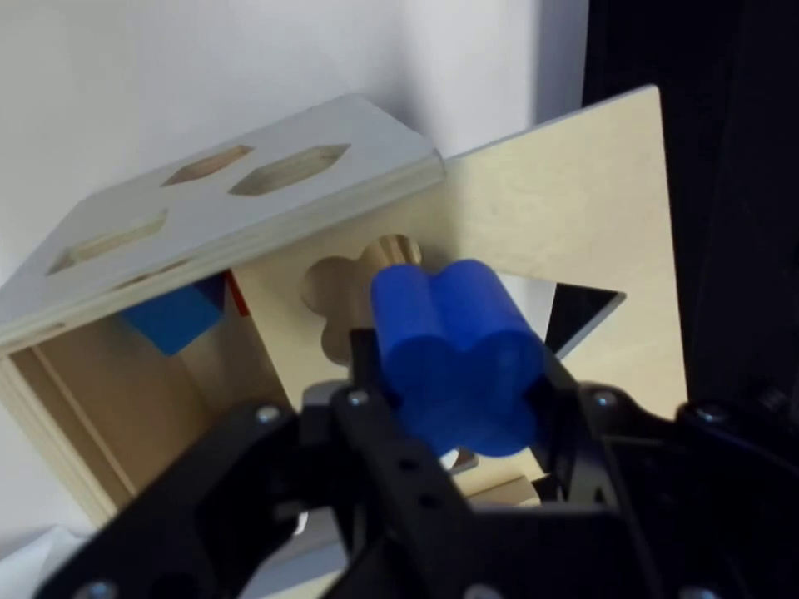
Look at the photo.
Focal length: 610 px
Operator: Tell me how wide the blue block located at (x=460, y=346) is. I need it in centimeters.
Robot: About 3.7 cm.
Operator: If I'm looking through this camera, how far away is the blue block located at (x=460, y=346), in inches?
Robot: Maybe 5.6 in.
